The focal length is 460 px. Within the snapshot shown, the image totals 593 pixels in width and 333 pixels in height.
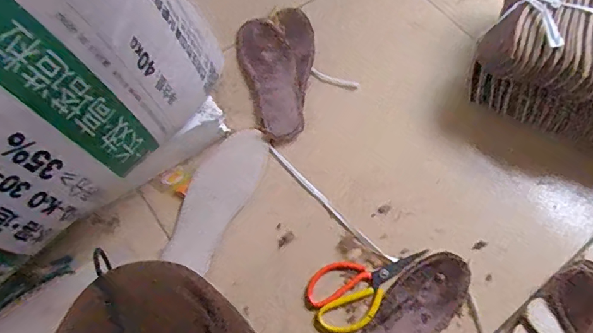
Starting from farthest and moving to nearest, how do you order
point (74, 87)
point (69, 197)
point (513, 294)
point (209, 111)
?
point (209, 111), point (513, 294), point (69, 197), point (74, 87)

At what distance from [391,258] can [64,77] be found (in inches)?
17.66

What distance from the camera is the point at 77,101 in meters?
0.445

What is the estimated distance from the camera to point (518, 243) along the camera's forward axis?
0.633m

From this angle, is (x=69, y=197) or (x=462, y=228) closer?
(x=69, y=197)

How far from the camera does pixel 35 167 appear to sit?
1.445 ft

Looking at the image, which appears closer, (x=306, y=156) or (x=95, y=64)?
(x=95, y=64)

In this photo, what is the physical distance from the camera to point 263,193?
2.255 feet

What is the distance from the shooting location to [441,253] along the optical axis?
623mm

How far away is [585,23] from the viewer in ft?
1.993

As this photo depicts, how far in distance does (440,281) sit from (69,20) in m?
0.516

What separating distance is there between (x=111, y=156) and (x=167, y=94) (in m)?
0.094

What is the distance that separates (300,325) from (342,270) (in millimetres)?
90

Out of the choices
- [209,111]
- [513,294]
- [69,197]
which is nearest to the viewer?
[69,197]

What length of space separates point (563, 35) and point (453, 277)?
36.1cm

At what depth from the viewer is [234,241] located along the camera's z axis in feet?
2.228

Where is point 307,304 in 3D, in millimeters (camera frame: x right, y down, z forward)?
(16, 182, 615)

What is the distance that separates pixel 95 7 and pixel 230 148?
327 mm

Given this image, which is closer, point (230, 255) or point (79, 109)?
point (79, 109)

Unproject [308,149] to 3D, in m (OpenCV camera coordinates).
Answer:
(0.020, -0.025, 0.705)

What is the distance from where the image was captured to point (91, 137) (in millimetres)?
479

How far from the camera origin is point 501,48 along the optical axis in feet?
2.079

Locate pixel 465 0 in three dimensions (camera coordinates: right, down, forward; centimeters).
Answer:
(31.0, -30.2, 81.5)
